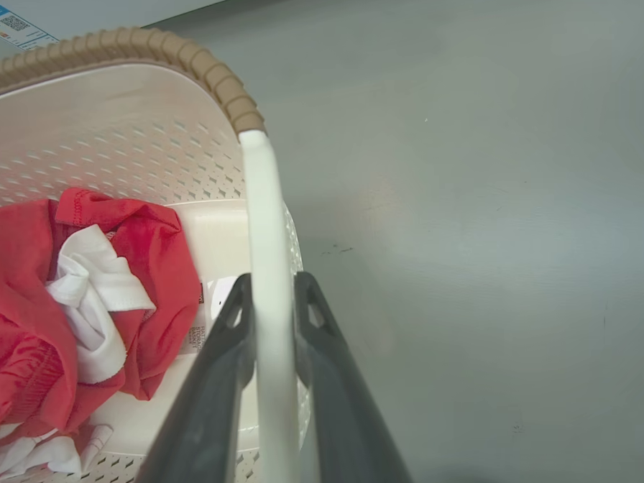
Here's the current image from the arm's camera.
(1) Along the viewing direction, how far away is the white cloth located at 95,303?
a. 31.7 centimeters
b. 54.0 centimeters
c. 18.5 centimeters
Solution: c.
(2) Work out how far pixel 315,37 is from the camera's viewpoint.
a. 24.3 centimeters
b. 43.5 centimeters
Solution: b.
(3) I want to know how far pixel 481,192 is from the camera.
a. 60.4 centimeters
b. 37.8 centimeters
Solution: b.
(4) Which lies at a shorter distance from the camera: pixel 553,288 or pixel 443,83?
a. pixel 443,83
b. pixel 553,288
Solution: b.
(5) camera to pixel 354,295 distance pls
a. 82.5 centimeters
b. 17.8 centimeters
c. 38.3 centimeters
d. 177.3 centimeters
Solution: c.
(6) Estimate, in the real 3D scene, the distance from the white cloth located at 95,303 to pixel 553,288.
a. 109.4 centimeters
b. 185.3 centimeters
c. 64.5 centimeters
d. 38.1 centimeters
Solution: d.
